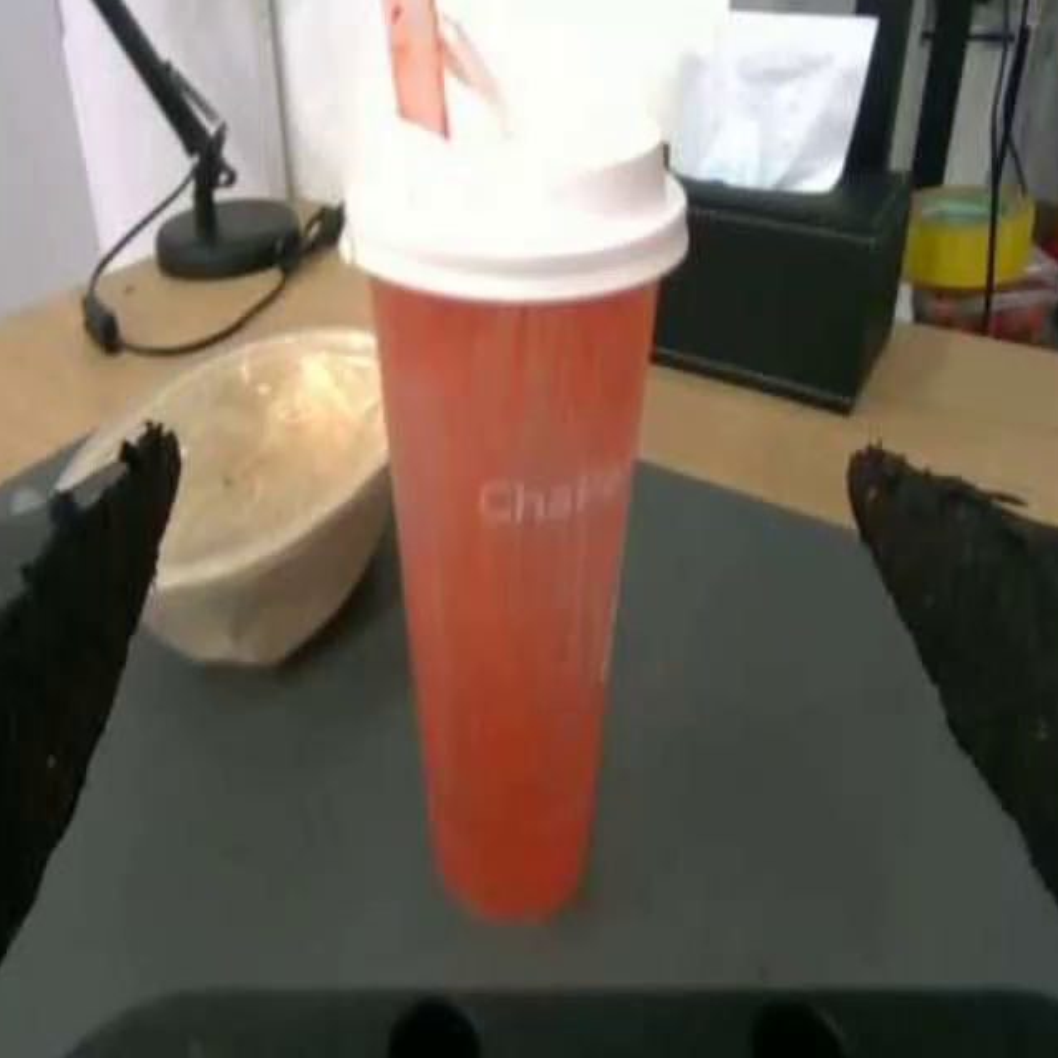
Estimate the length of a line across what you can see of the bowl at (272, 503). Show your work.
True span ≈ 13.2 cm
Edges: (190, 371), (338, 609)
Span in the image = √((338 - 190)² + (609 - 371)²) = 280 px
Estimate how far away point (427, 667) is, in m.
0.234
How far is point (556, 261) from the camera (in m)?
0.159
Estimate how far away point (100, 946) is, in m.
0.272
